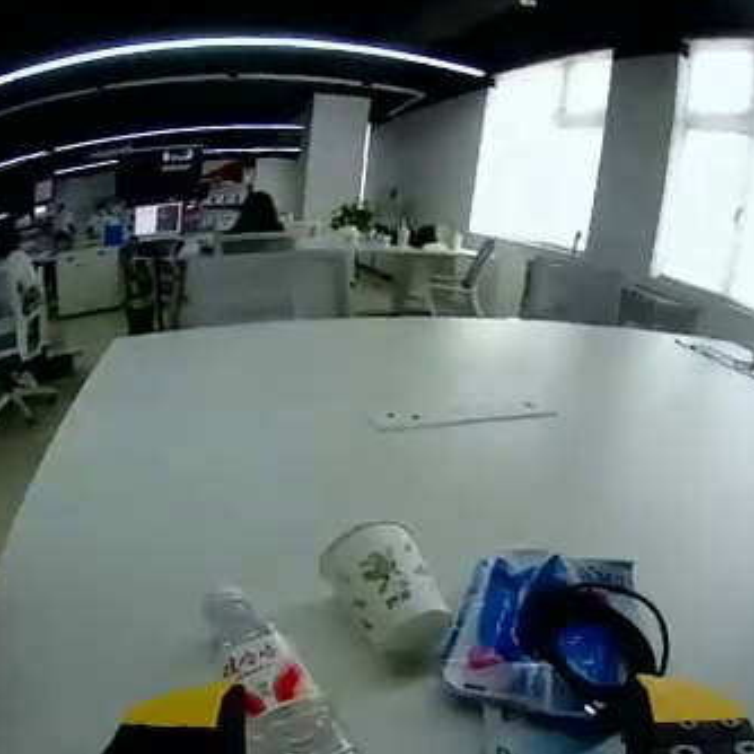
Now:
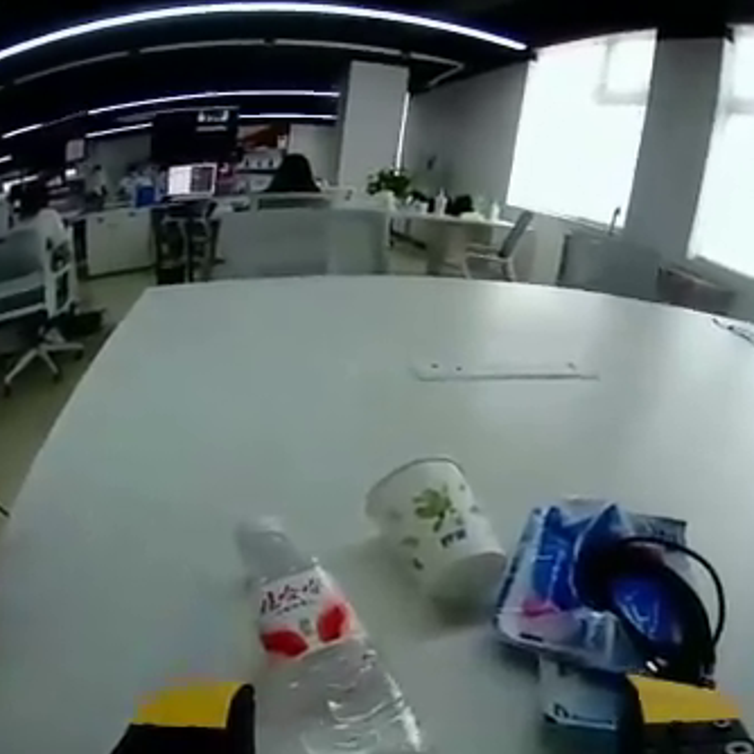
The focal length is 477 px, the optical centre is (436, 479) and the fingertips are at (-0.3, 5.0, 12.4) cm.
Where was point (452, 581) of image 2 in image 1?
[400, 637]
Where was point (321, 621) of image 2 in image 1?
[277, 683]
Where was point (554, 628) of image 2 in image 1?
[495, 678]
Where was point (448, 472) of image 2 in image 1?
[393, 535]
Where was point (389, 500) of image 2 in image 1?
[339, 563]
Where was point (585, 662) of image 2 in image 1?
[528, 707]
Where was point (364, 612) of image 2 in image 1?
[318, 671]
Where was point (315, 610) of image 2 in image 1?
[272, 673]
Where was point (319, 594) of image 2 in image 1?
[275, 658]
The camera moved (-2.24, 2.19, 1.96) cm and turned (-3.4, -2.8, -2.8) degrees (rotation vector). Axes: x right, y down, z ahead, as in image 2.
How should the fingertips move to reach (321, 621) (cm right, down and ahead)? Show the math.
Match in image 1: (277, 683)
Lens distortion: too large to triangulate
Estimated depth ≈ 20.7 cm
Right of the camera ≈ -5.3 cm
Down from the camera ≈ 6.5 cm
From the fingertips = (right, down, depth) − fingertips = (-5.3, 6.5, 20.7) − (-0.3, 5.0, 12.4) = (-5.0, 1.5, 8.3) cm
If I closed now, would that point be between the fingertips? no
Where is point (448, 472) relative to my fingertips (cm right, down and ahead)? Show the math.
Match in image 1: (393, 535)
Lens distortion: small
With the camera's turn undone = (393, 535) rotated by (3.4, 2.8, 2.8) degrees = (415, 505)
Disparity in x = 415 − 448 = -33 px
Pixels from centre = 415 − 436 = -21 px
Depth = (focal length × move right − pixels from centre × move ahead) / disparity = (477 × (-2.24) − (-21) × 1.96) / (-33) = (-1068.48 − (-41.16)) / (-33) = -1027.32 / (-33) = 31.1 cm
Right of the camera = (x − centre x) × depth / focal length = (448 − 436) × 31.1 / 477 = 0.8 cm
Down from the camera = (y − centre y) × depth / focal length = (472 − 479) × 31.1 / 477 = -0.5 cm
From the fingertips = (right, down, depth) − fingertips = (0.8, -0.5, 31.1) − (-0.3, 5.0, 12.4) = (1.1, -5.5, 18.7) cm
If I closed now, would that point be between the fingertips? no
